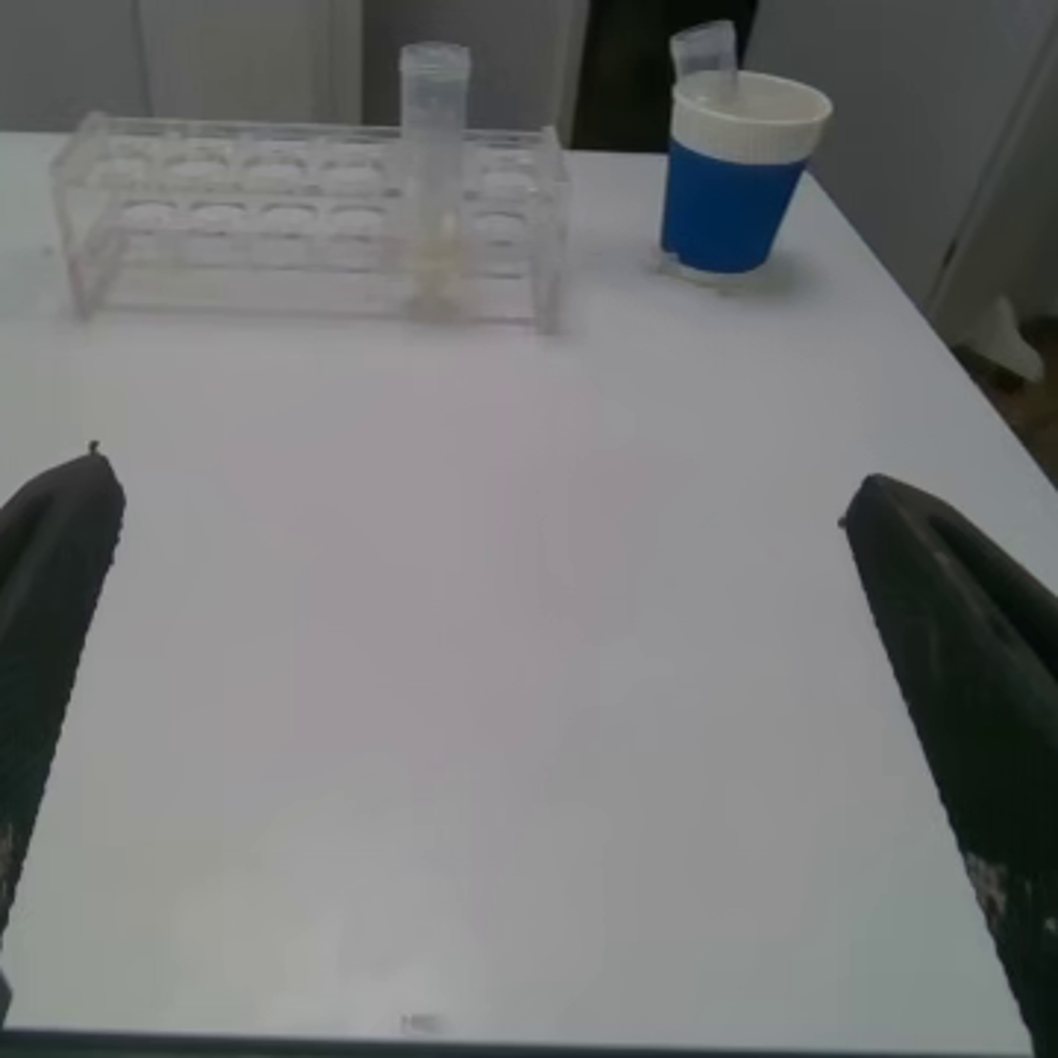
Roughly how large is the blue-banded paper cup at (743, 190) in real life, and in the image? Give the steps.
Actual size ≈ 10.4 cm
Endpoints: (736, 274), (754, 75)
Size in the image = √((754 − 736)² + (274 − 75)²) = 200 px
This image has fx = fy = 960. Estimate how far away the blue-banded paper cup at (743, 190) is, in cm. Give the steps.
Depth = focal length × actual size / size in the image = 960 × 10.4 / 200 = 49.9 cm
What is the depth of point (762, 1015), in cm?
23.7
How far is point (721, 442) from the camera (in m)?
0.410
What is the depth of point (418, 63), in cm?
42.0
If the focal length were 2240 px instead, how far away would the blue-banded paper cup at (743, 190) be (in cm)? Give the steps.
Depth = focal length × actual size / size in the image = 2240 × 10.4 / 200 = 116.5 cm
